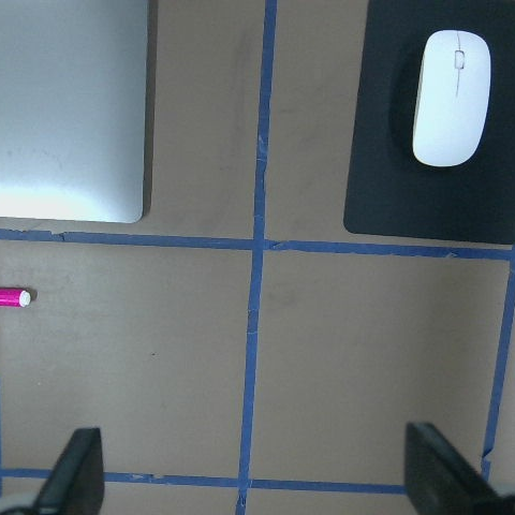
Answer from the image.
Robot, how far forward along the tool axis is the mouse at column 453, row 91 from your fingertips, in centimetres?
27.4
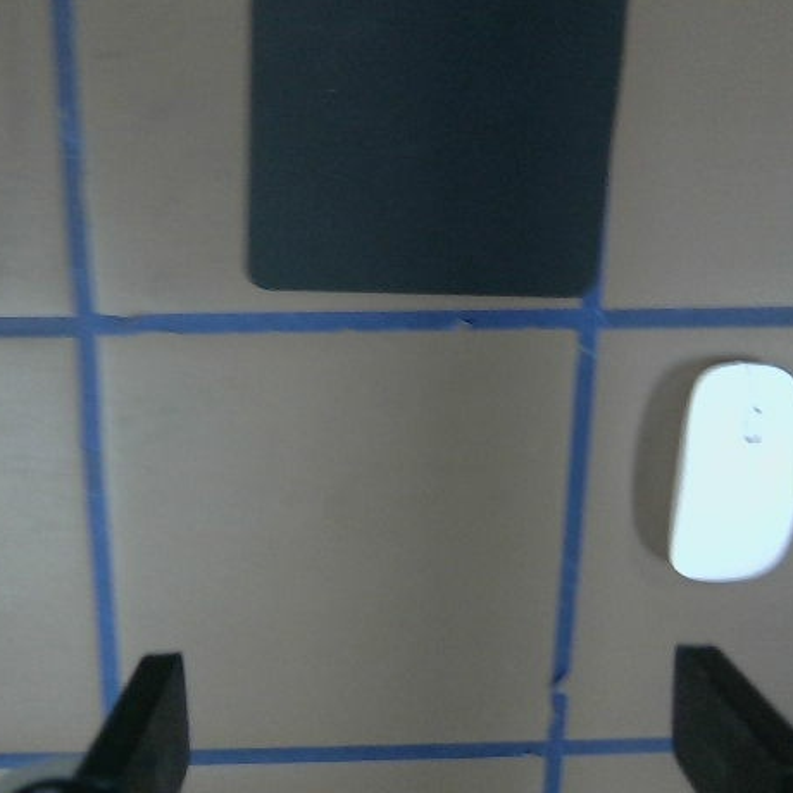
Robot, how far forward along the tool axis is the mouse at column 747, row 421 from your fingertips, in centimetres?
21.6
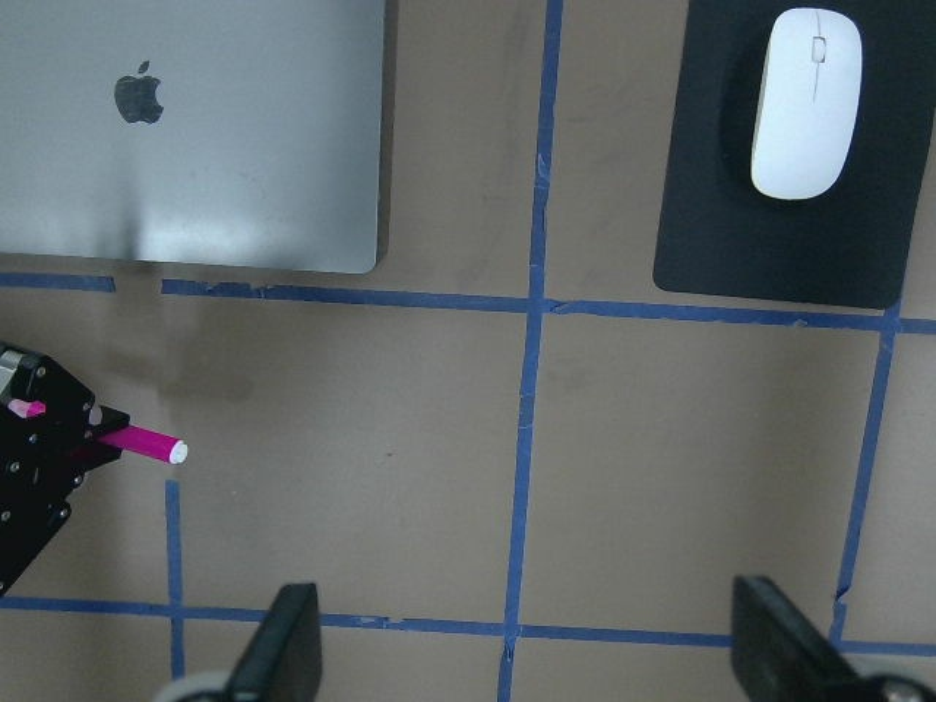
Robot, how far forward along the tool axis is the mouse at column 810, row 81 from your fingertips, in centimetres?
26.7
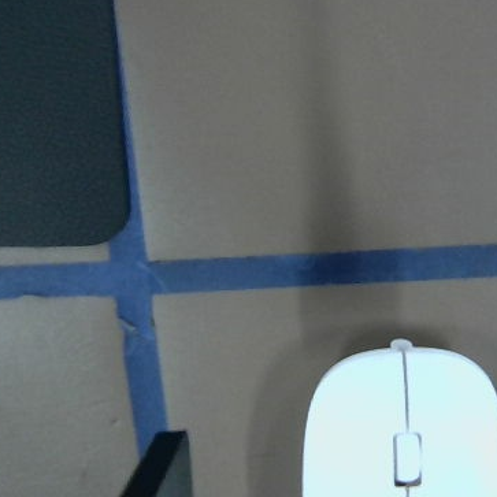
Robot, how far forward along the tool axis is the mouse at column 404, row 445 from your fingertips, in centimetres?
1.0
